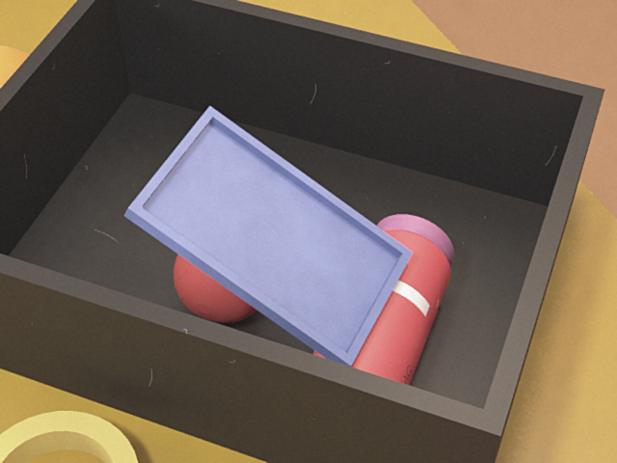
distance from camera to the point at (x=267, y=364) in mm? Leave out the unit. 597
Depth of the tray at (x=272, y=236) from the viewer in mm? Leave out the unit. 671
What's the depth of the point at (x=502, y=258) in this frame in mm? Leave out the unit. 796
